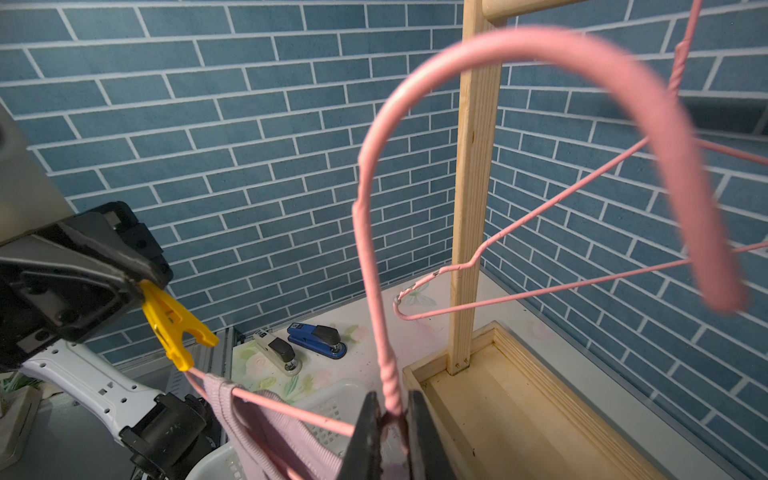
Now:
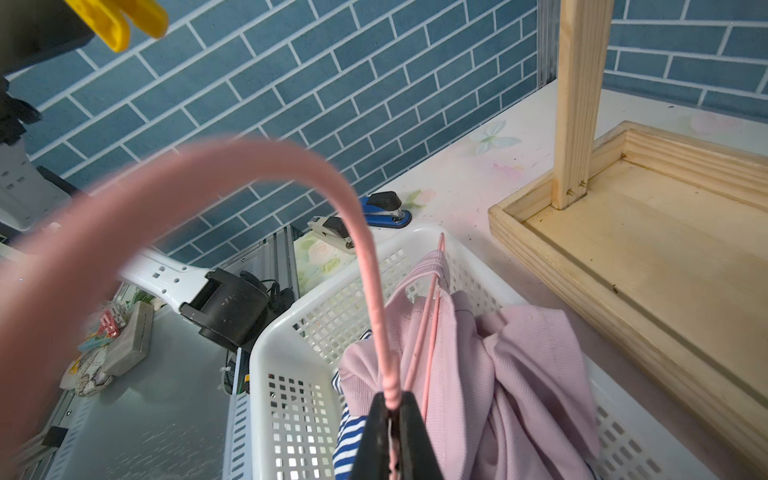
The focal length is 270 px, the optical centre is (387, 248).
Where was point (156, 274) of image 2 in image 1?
[103, 390]
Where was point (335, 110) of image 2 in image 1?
[302, 247]
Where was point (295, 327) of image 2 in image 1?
[229, 460]
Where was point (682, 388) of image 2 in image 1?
out of view
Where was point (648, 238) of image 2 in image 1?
[498, 414]
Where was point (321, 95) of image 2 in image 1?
[294, 236]
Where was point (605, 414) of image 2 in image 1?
out of view
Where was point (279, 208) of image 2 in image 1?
[227, 312]
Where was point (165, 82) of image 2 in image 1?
[166, 206]
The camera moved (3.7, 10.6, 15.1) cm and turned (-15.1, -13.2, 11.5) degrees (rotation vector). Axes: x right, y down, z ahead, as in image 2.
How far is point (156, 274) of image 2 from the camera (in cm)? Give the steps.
Same point in image 1: (103, 390)
Lens distortion: small, but non-square pixels can throw off triangulation
Estimated depth ≈ 34.0 cm
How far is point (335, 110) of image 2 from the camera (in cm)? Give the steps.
Same point in image 1: (302, 247)
Lens distortion: small, but non-square pixels can throw off triangulation
Estimated depth ≈ 56.2 cm
